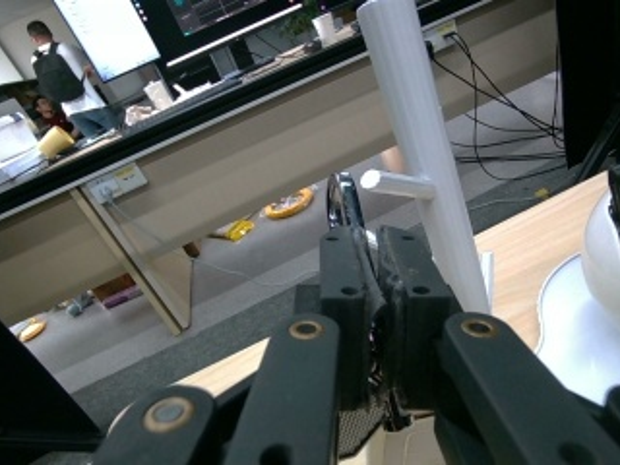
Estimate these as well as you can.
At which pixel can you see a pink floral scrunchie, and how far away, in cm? This photo doesn't show any pink floral scrunchie.
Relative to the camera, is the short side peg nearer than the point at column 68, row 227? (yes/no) yes
